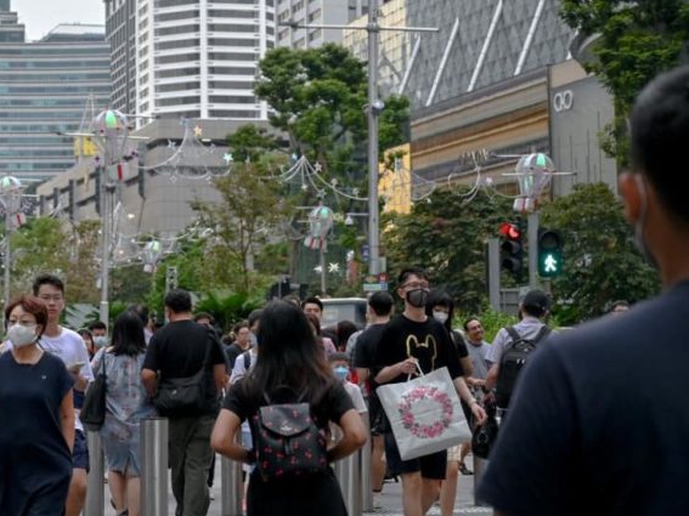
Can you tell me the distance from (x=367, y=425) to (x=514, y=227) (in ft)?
34.0

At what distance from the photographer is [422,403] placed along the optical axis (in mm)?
11497

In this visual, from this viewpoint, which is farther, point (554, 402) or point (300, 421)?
point (300, 421)

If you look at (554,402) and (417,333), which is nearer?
(554,402)

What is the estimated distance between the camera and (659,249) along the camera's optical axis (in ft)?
9.81

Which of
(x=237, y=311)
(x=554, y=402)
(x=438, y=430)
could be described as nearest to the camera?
(x=554, y=402)

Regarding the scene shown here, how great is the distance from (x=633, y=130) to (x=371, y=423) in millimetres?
11460

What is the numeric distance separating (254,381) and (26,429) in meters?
2.61

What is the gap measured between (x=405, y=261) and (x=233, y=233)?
5629 mm

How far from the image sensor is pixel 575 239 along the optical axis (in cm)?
4957

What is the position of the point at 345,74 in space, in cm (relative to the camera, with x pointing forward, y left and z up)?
(6743, -4, 658)

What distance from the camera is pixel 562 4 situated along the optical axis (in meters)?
40.5

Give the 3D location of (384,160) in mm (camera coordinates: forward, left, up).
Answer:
(67238, -1430, 3471)

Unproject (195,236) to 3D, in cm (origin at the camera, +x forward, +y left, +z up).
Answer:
(7576, 603, 88)

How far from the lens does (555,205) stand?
170 feet

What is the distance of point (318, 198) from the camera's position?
217 ft

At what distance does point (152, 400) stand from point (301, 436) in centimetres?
576

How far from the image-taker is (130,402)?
536 inches

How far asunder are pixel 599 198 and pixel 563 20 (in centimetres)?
999

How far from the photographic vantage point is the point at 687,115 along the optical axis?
293 centimetres

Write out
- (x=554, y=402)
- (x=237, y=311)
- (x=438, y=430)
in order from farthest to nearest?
(x=237, y=311), (x=438, y=430), (x=554, y=402)

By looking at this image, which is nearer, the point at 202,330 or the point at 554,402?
the point at 554,402

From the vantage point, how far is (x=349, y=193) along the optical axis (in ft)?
224
